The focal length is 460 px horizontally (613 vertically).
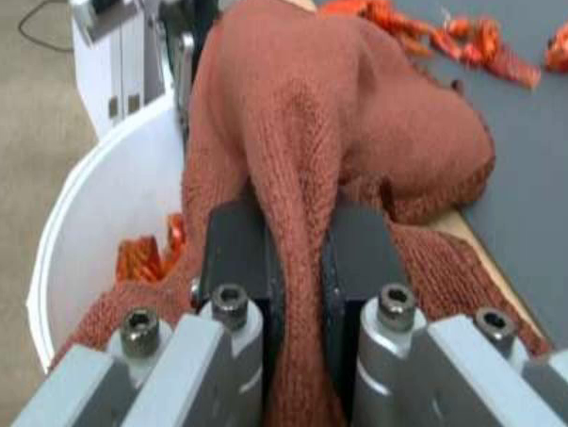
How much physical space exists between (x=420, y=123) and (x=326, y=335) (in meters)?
0.080

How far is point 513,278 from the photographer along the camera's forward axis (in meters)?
0.173

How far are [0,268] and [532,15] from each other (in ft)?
3.698

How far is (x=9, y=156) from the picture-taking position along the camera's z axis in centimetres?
127.2

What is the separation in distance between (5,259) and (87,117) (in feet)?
1.633

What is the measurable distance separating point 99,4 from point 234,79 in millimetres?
169

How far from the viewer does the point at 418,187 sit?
159 millimetres

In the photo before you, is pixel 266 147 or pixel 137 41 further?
pixel 137 41

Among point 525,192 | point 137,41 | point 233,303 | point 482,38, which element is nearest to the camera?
point 233,303

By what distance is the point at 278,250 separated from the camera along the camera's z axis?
3.96 inches

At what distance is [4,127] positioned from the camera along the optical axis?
52.98 inches

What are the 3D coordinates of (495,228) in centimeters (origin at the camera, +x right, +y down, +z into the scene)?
(8.3, 0.4, 18.8)

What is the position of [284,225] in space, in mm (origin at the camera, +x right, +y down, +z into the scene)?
(0, 2, 102)

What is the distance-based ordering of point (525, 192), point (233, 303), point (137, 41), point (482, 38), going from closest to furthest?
point (233, 303), point (525, 192), point (482, 38), point (137, 41)

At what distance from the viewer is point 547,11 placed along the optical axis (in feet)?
1.193

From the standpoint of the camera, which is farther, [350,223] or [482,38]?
[482,38]

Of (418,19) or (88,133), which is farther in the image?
(88,133)

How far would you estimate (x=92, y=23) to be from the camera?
0.255 m

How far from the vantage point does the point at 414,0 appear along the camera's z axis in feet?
1.058

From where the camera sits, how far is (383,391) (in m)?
0.087

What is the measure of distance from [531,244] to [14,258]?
1.160m

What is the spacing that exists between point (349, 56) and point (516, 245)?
0.324 ft

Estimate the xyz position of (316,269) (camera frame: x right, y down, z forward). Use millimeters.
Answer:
(7, 9, 102)
